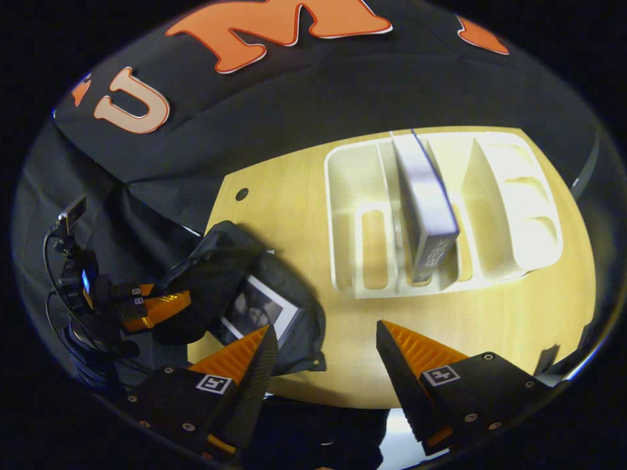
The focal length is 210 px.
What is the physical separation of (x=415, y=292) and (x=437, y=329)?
0.09 metres

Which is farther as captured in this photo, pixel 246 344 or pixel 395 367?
pixel 246 344

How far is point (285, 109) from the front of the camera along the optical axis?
43.5cm

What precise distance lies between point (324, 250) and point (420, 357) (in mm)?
382

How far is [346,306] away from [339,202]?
8.92 inches

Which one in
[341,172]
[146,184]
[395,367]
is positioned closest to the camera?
[395,367]

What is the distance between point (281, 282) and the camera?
0.43 meters

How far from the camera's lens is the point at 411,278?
351 millimetres

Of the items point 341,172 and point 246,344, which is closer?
point 246,344

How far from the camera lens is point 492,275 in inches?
10.42

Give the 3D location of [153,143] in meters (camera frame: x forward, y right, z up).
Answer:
(0.479, -0.531, 0.349)

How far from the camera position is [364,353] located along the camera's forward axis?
33.2 centimetres

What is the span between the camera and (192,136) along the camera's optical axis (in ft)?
1.60

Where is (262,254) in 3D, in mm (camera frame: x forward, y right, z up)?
(465, -114, -49)

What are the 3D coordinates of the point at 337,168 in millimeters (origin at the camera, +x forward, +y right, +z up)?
(335, 41, 126)

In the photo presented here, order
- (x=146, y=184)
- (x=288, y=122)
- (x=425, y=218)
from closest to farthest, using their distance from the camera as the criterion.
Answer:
(x=425, y=218), (x=288, y=122), (x=146, y=184)

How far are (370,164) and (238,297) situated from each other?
415 mm

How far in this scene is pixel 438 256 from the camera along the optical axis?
0.22 metres

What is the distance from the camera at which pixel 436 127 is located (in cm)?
44.9

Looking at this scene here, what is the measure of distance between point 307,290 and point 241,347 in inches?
12.67

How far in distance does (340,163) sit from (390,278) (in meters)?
0.25

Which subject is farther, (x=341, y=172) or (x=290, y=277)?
(x=290, y=277)

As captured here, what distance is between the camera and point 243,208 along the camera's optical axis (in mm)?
639
